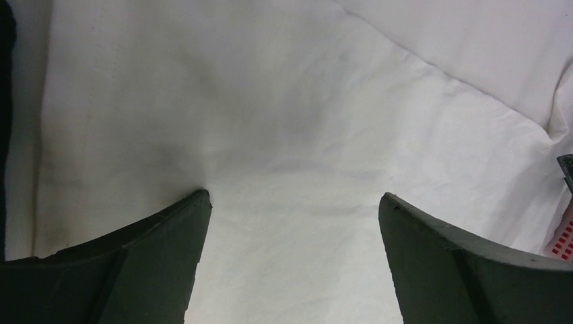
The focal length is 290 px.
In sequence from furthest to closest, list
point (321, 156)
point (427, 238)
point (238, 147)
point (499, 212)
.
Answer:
point (499, 212), point (321, 156), point (238, 147), point (427, 238)

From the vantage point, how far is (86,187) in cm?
12.1

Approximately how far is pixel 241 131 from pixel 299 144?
36 millimetres

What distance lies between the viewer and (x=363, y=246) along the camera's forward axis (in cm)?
23.5

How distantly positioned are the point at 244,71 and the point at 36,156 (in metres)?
0.088

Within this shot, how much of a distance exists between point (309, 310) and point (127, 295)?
0.612 feet

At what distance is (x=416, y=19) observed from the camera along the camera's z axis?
0.170 meters

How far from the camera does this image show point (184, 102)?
126mm

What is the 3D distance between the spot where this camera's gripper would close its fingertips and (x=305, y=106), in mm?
50

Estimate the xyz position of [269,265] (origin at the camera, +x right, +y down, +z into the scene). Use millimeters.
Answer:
(-15, 68, 191)

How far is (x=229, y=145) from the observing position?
145 mm

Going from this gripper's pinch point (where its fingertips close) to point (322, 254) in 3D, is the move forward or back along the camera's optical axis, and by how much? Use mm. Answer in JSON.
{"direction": "forward", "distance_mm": 64}

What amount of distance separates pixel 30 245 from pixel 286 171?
119mm

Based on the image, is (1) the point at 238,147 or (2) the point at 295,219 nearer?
(1) the point at 238,147

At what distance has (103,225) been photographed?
0.130m

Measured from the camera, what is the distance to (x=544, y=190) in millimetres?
388

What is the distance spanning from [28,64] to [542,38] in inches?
13.35

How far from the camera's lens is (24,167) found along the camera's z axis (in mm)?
107

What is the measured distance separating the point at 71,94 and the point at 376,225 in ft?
0.685

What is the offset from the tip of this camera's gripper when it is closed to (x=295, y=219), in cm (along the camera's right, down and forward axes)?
(0.3, 1.7, 3.7)

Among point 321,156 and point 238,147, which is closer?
point 238,147

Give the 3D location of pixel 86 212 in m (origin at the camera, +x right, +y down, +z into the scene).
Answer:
(-0.089, 0.022, 0.125)

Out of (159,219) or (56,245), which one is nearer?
(159,219)

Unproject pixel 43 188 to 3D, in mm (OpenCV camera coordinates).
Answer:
(-98, 11, 114)

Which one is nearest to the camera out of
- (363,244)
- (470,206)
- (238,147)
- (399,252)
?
(399,252)

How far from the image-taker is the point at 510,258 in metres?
0.068

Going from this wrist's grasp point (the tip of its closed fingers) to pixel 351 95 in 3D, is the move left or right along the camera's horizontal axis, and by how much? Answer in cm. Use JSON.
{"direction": "right", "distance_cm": 3.5}
